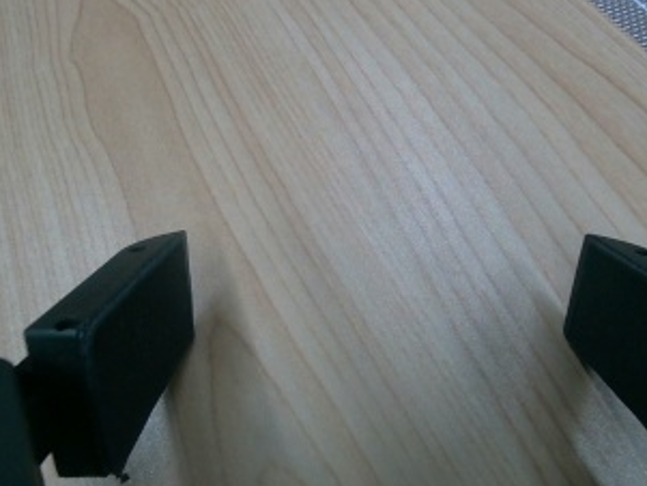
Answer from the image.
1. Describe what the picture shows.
Two black gripper fingers are held open over a bare, light surface with a wood-grain pattern.
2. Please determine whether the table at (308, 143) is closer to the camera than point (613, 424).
no
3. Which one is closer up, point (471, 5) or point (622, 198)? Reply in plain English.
Point (622, 198) is nearer.
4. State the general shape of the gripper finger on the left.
Blocky, with flat sides
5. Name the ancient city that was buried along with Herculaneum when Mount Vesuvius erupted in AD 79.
Pompeii
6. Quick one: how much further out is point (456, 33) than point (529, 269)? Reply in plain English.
Estimated 1.9in.
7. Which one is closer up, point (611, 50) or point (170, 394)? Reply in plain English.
That's point (170, 394).
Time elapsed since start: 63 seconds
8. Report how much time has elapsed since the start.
63 seconds have elapsed since the start.
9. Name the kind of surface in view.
A light wood-grain surface
